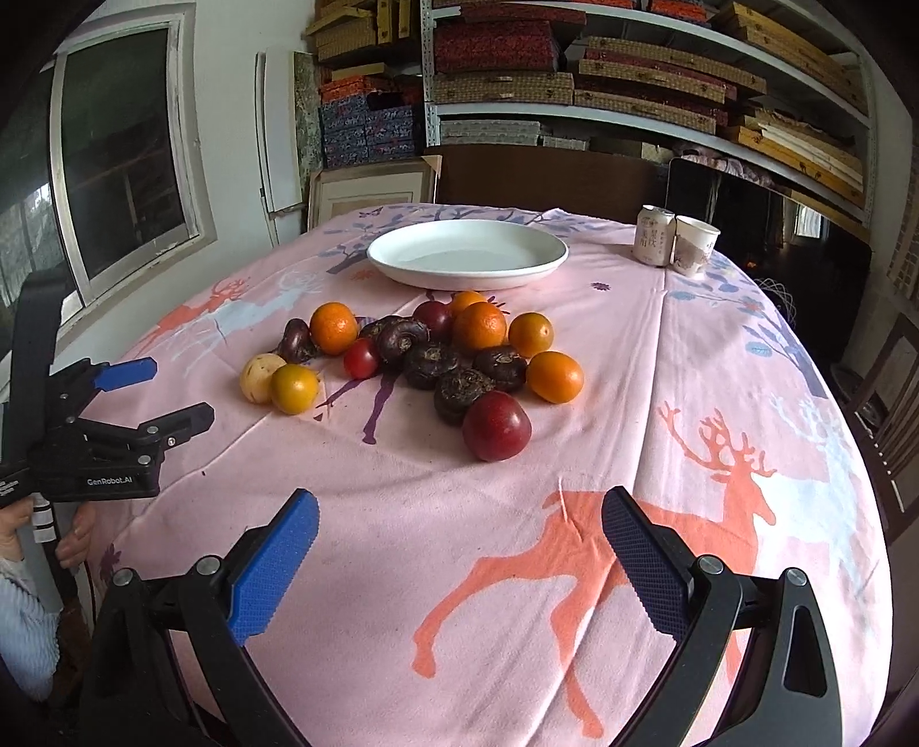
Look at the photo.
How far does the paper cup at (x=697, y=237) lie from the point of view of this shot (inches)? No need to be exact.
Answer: ~16 in
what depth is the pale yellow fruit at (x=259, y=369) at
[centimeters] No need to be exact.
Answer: ~24 cm
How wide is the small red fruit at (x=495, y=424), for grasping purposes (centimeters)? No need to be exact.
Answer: ~4 cm
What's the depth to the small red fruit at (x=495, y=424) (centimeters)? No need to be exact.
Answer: ~19 cm
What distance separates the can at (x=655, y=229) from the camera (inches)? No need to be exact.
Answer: ~17 in
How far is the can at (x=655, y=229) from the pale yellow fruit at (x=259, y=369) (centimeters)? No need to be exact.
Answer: ~53 cm
